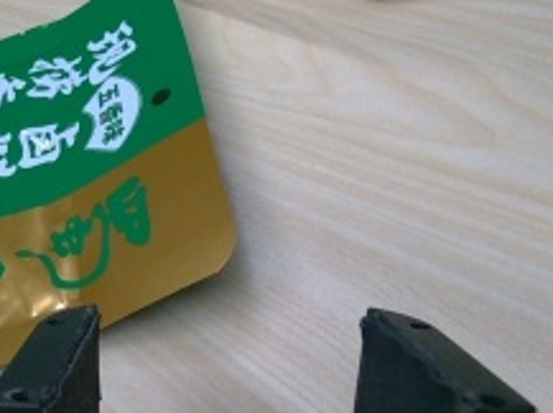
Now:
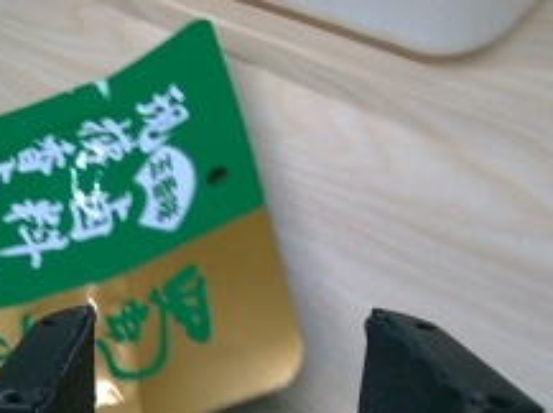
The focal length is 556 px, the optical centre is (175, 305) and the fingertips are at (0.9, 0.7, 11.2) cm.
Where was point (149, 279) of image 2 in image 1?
[93, 195]
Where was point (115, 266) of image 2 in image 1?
[61, 188]
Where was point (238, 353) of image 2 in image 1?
[174, 250]
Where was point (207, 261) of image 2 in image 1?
[149, 172]
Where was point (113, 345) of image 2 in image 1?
[57, 260]
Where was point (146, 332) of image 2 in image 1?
[89, 244]
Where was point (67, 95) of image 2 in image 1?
[19, 37]
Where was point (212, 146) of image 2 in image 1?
[157, 72]
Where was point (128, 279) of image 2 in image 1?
[73, 198]
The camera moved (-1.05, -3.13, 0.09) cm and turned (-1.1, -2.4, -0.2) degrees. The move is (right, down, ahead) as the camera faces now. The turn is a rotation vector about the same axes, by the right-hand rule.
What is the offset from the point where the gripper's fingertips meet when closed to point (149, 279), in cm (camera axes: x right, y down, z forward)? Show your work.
Same point in image 1: (93, 195)
Lens distortion: small
Corrected for the turn = (93, 195) rotated by (1.1, 2.4, 0.2) degrees = (117, 184)
Shift in y = 184 - 279 = -95 px
Pixels from centre = 184 - 305 = -121 px
Depth = (focal length × move down - pixels from centre × move ahead) / shift = (556 × (-3.13) - (-121) × 0.09) / (-95) = (-1740.28 - (-10.89)) / (-95) = -1729.39 / (-95) = 18.2 cm
Right of the camera = (x - centre x) × depth / focal length = (149 - 175) × 18.2 / 556 = -0.9 cm
Down from the camera = (y - centre y) × depth / focal length = (279 - 305) × 18.2 / 556 = -0.9 cm
From the fingertips = (right, down, depth) - fingertips = (-0.9, -0.9, 18.2) - (0.9, 0.7, 11.2) = (-1.8, -1.6, 7.0) cm
Would closing now pinch that exact spot? no
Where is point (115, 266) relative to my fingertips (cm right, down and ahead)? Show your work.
Same point in image 1: (61, 188)
Lens distortion: small
Corrected for the turn = (61, 188) rotated by (1.1, 2.4, 0.2) degrees = (85, 177)
Shift in y = 177 - 266 = -89 px
Pixels from centre = 177 - 305 = -128 px
Depth = (focal length × move down - pixels from centre × move ahead) / shift = (556 × (-3.13) - (-128) × 0.09) / (-89) = (-1740.28 - (-11.52)) / (-89) = -1728.76 / (-89) = 19.4 cm
Right of the camera = (x - centre x) × depth / focal length = (115 - 175) × 19.4 / 556 = -2.1 cm
Down from the camera = (y - centre y) × depth / focal length = (266 - 305) × 19.4 / 556 = -1.4 cm
From the fingertips = (right, down, depth) - fingertips = (-2.1, -1.4, 19.4) - (0.9, 0.7, 11.2) = (-3.0, -2.1, 8.2) cm
Would closing now pinch that exact spot? no
